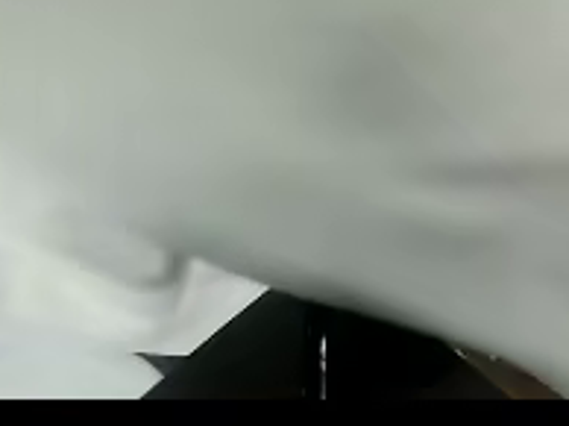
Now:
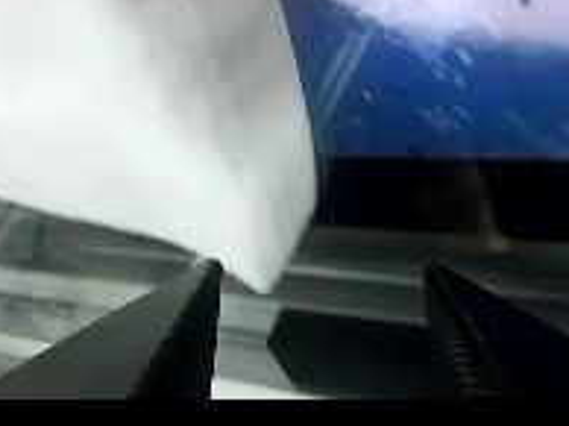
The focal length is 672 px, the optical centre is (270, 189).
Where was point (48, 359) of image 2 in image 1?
on the gripper
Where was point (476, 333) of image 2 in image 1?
on the gripper
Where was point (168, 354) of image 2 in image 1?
on the gripper
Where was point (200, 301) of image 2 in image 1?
on the gripper
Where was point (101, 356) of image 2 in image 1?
on the gripper
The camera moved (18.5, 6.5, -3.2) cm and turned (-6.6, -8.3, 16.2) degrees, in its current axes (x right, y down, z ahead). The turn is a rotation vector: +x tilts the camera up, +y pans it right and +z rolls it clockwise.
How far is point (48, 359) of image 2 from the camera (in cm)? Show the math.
In image 1: it moves with the camera, so can't triangulate
Depth ≈ 11.4 cm
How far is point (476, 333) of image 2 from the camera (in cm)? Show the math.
In image 1: it moves with the camera, so can't triangulate
Depth ≈ 13.4 cm
